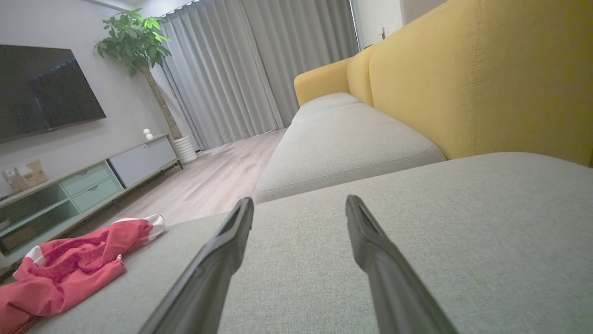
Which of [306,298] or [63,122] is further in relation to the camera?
[63,122]

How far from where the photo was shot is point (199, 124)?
3877mm

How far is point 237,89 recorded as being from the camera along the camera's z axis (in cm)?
359.0

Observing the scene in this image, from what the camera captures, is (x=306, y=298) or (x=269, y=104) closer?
(x=306, y=298)

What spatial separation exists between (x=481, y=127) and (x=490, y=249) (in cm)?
41.8

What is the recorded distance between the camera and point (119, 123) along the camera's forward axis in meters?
2.644

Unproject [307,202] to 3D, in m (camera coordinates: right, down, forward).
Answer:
(0.021, 0.031, 0.432)

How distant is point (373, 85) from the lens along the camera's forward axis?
1438mm

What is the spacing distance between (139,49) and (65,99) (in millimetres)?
1126

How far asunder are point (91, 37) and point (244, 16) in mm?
1887

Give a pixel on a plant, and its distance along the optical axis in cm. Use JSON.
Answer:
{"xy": [139, 41], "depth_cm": 265.9}

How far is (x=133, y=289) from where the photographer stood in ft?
1.102

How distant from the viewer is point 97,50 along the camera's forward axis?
98.58 inches

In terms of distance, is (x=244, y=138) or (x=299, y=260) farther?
(x=244, y=138)

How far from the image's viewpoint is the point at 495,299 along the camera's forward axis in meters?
0.186

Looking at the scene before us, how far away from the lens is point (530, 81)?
451 millimetres

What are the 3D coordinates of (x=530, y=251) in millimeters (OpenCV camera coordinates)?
(229, 65, 214)

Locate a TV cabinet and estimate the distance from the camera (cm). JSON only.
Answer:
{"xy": [93, 181], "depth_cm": 192.5}

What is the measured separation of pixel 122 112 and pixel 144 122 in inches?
12.66
